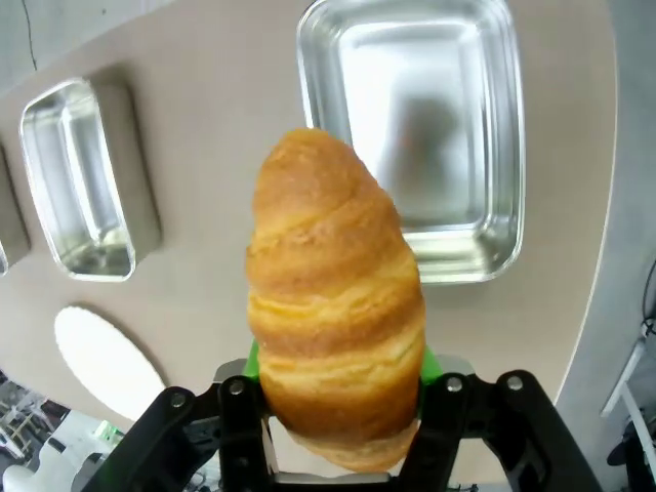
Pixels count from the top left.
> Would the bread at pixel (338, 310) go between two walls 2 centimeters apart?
No
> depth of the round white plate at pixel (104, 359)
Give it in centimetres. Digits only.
46.6
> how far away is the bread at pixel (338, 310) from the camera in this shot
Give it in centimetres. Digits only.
9.3
